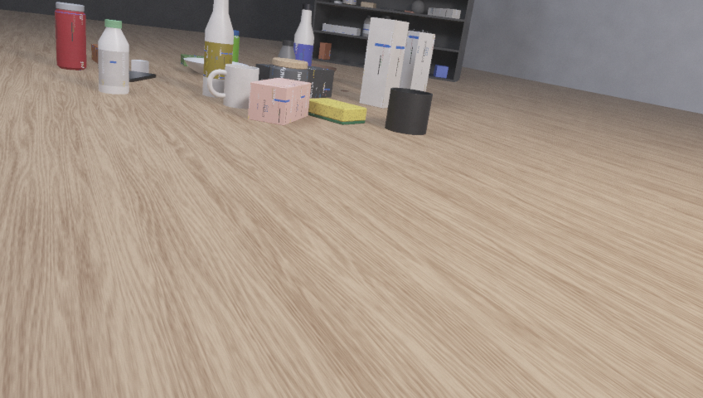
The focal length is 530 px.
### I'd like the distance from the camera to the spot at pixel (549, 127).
About 1.42 m

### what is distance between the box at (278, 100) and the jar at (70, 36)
About 0.64 m

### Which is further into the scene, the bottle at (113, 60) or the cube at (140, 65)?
The cube

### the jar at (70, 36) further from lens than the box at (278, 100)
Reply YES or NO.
YES

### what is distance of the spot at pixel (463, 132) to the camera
About 1.16 m

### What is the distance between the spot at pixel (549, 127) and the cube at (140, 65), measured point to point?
About 1.08 m

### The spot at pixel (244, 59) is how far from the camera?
About 2.20 m

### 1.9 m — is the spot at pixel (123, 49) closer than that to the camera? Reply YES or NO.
YES

